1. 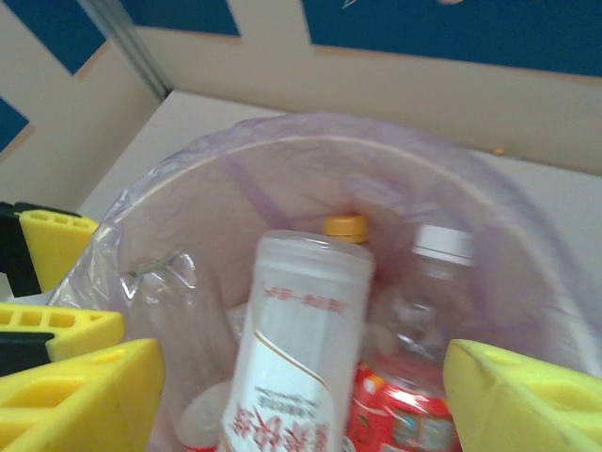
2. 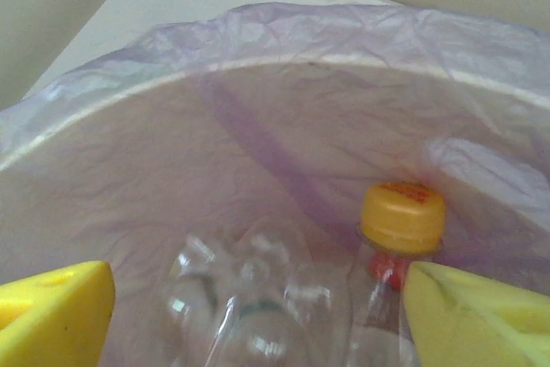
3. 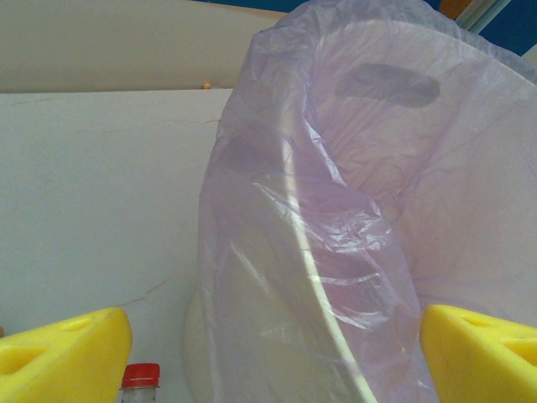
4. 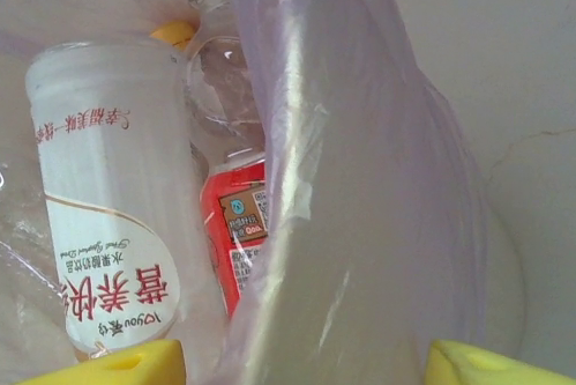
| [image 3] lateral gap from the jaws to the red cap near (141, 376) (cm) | 10.9 left |
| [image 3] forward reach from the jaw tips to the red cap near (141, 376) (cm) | 11.3 |
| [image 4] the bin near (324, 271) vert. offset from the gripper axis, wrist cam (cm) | 2.9 up |
